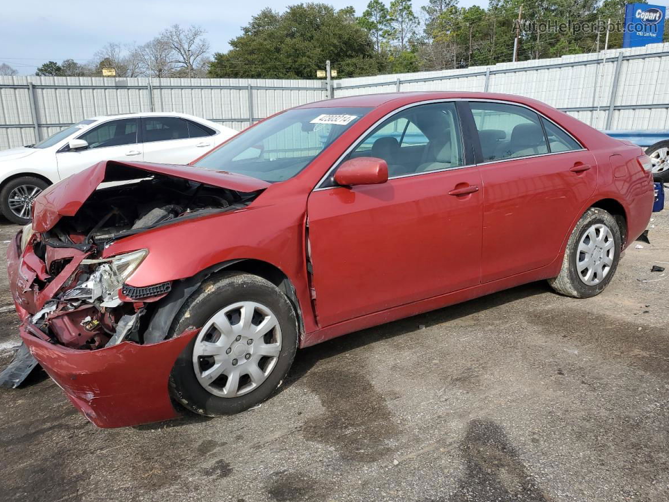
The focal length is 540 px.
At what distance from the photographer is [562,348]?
3590 mm

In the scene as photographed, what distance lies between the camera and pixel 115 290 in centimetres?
252

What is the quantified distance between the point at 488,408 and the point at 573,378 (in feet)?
2.20

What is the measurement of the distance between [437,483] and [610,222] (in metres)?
3.01

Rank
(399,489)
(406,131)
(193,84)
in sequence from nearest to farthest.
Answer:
1. (399,489)
2. (406,131)
3. (193,84)

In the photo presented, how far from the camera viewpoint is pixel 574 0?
63.9m

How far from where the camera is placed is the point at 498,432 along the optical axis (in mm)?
2654

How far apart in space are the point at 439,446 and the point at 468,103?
2338 millimetres

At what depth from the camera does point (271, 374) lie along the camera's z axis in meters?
2.92

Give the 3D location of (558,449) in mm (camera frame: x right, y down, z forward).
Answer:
(1040, 920, 2510)

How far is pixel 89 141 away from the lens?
8589mm

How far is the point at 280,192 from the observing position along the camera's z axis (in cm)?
295

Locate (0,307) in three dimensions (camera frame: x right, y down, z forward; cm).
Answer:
(-287, 49, 464)

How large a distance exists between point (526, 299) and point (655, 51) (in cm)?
1069

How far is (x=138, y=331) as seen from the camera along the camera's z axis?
258 cm

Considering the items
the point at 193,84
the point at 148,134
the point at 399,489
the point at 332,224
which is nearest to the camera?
the point at 399,489

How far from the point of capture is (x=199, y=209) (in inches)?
114

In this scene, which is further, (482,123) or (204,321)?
(482,123)

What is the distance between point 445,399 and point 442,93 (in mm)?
2071

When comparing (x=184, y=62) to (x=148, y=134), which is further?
(x=184, y=62)

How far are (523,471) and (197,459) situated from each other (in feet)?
4.82

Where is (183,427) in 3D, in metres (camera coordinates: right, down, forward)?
(-0.78, 0.91, 2.79)
